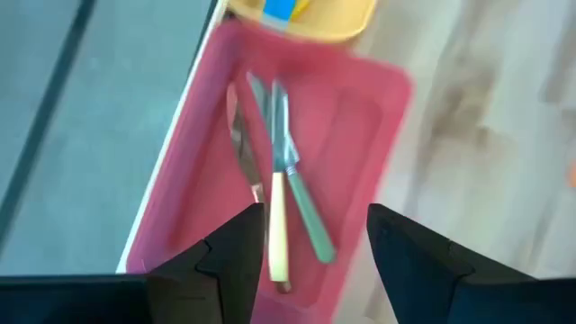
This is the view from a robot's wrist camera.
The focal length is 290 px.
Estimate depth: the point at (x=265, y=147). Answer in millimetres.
About 318 millimetres
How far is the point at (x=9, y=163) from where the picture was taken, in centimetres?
About 36.3 centimetres
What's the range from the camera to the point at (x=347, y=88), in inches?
About 12.2 inches
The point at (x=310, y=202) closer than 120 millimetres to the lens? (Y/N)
N
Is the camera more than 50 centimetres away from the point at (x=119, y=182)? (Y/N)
N
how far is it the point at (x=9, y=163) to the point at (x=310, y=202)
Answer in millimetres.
About 382 millimetres
